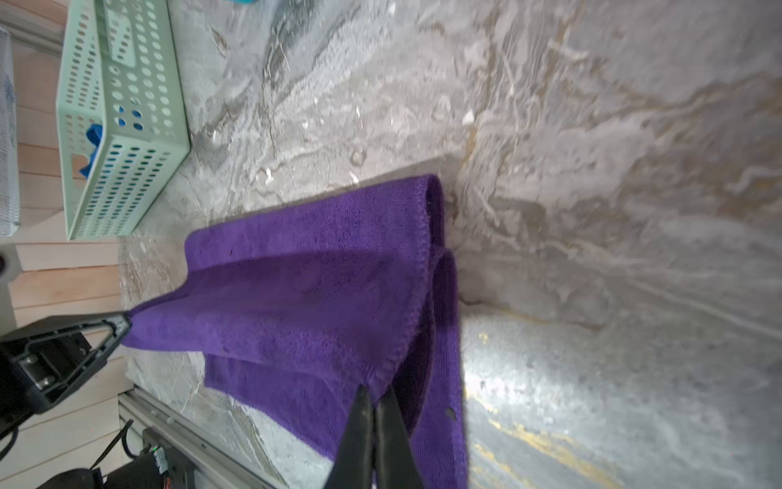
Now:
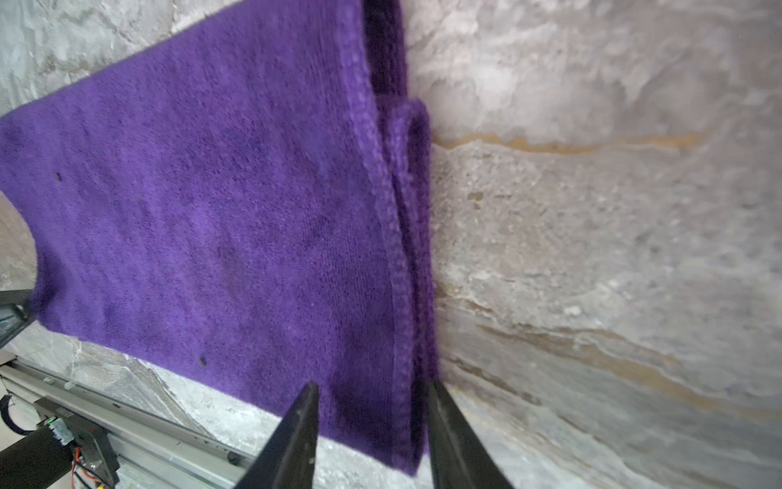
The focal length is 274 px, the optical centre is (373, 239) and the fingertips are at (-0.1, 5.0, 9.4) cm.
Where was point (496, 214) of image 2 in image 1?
[496, 349]
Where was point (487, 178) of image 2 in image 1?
[490, 326]
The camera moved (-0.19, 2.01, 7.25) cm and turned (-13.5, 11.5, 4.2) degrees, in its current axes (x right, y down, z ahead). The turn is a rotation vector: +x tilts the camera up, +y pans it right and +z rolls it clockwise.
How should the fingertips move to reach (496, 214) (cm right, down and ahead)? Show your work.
Match in image 1: (496, 349)
Lens distortion: small
With the camera's turn undone = (496, 349) rotated by (13.5, -11.5, -4.2) degrees = (434, 269)
Shift in x = 434 - 496 = -62 px
Pixels from centre = 434 - 373 = 61 px
Depth = (focal length * move right - pixels from centre * move ahead) / shift = (274 * (-0.19) - 61 * 7.25) / (-62) = (-52.06 - 442.25) / (-62) = -494.31 / (-62) = 8.0 cm
Right of the camera = (x - centre x) * depth / focal length = (496 - 373) * 8.0 / 274 = 3.6 cm
Down from the camera = (y - centre y) * depth / focal length = (214 - 239) * 8.0 / 274 = -0.7 cm
From the fingertips = (right, down, depth) - fingertips = (3.6, -0.7, 8.0) - (-0.1, 5.0, 9.4) = (3.7, -5.7, -1.4) cm
Would closing now pinch that exact spot? no
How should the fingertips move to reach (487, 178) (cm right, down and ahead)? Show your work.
Match in image 1: (490, 326)
Lens distortion: small, but non-square pixels can throw off triangulation
Depth by eye ~ 8.0 cm
Right of the camera = (x - centre x) * depth / focal length = (487 - 373) * 8.0 / 274 = 3.3 cm
Down from the camera = (y - centre y) * depth / focal length = (178 - 239) * 8.0 / 274 = -1.8 cm
From the fingertips = (right, down, depth) - fingertips = (3.3, -1.8, 8.0) - (-0.1, 5.0, 9.4) = (3.4, -6.8, -1.4) cm
Would closing now pinch that exact spot? no
